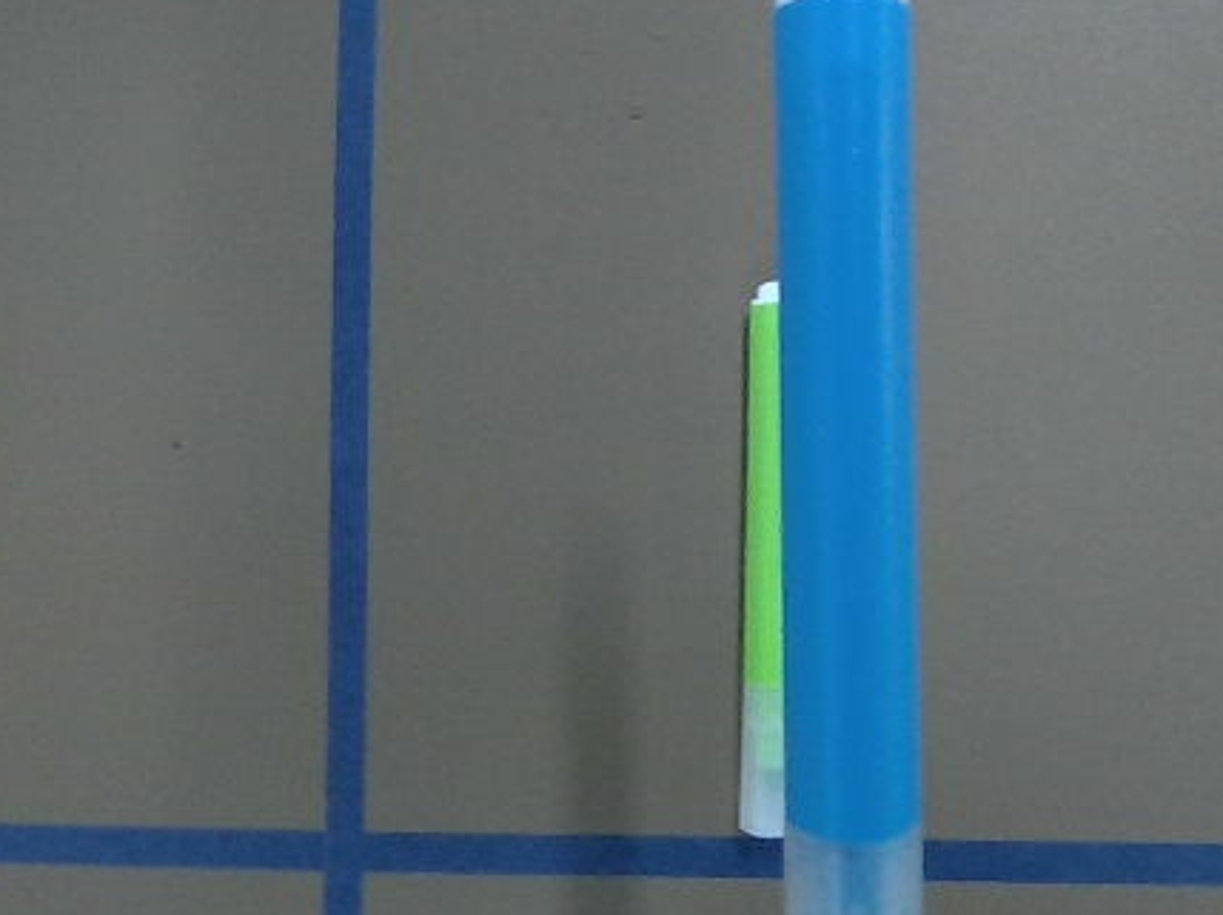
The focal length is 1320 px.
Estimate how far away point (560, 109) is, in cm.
34.4
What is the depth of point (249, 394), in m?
0.34
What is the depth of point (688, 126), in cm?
34.2
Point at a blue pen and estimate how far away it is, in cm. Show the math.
Position in the image: (842, 9)
Edge pixels: (784, 491), (912, 489)
Apparent size = √((912 − 784)² + (491 − 489)²) = 128 px
Real size ≈ 1.3 cm
Distance = focal length × real size ÷ apparent size = 1320 × 1.3 ÷ 128 = 13.4 cm
